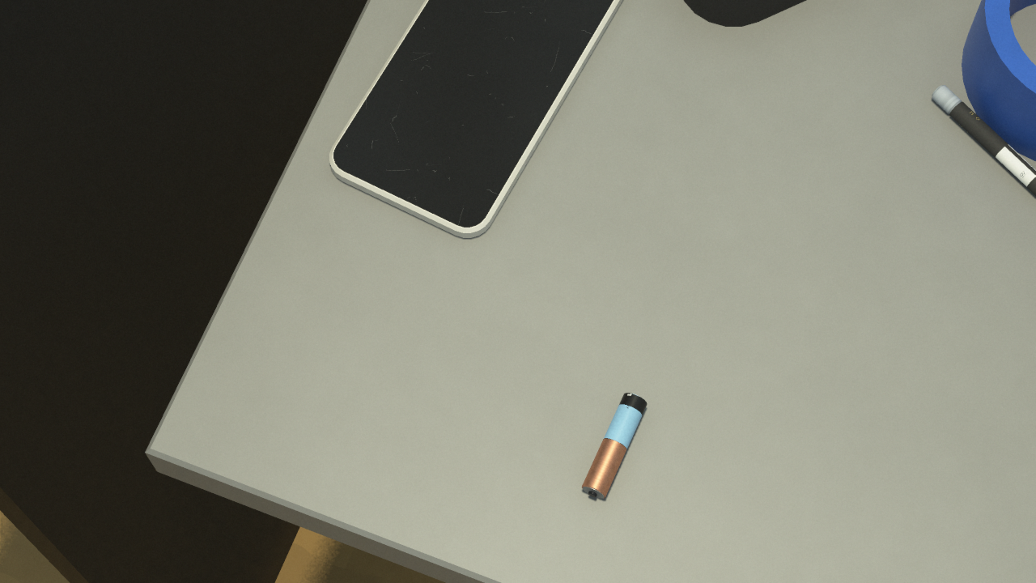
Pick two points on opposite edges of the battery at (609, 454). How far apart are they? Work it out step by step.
Real size ≈ 4.6 cm
Opposite edges: (591, 495), (637, 395)
Size in pixels = sqrt((637 - 591)^2 + (495 - 395)^2) = 110 px
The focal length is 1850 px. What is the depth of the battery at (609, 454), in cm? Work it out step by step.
Distance from the camera = focal length * real size / size in pixels = 1850 * 4.6 / 110 = 77.4 cm
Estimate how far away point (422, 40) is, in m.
0.83
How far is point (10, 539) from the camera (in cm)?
154.5
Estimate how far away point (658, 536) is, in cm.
74.4
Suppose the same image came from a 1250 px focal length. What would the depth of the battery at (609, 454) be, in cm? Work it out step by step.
Distance from the camera = focal length * real size / size in pixels = 1250 * 4.6 / 110 = 52.3 cm
